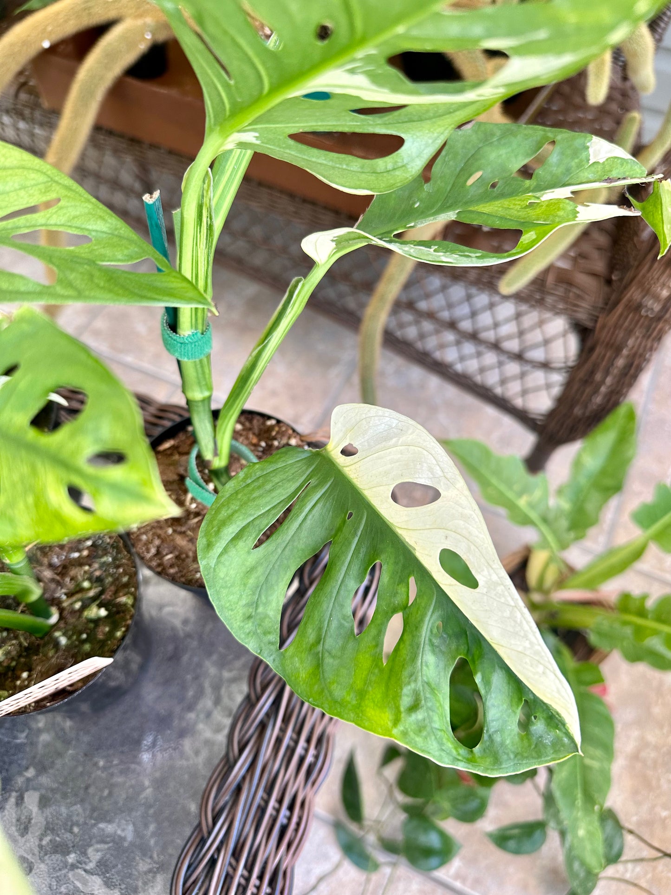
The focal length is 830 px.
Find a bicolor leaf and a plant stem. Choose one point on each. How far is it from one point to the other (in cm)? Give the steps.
Bicolor leaf: at (402, 558), depth: about 46.7 cm
Plant stem: at (196, 317), depth: about 45.9 cm
Offset in the image plane: about 17.6 cm
Depth offset = 46.7 - 45.9 = 0.8 cm
Straight-line distance = sqrt(offset in the image plane^2 + depth offset^2) = sqrt(17.6^2 + 0.8^2) = 17.6 cm
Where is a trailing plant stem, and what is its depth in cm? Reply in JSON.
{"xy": [262, 360], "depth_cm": 50.1}
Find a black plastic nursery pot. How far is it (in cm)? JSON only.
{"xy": [172, 469], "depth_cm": 63.4}
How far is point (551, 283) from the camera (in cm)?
91.9
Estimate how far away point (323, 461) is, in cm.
49.4
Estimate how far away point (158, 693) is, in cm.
58.4
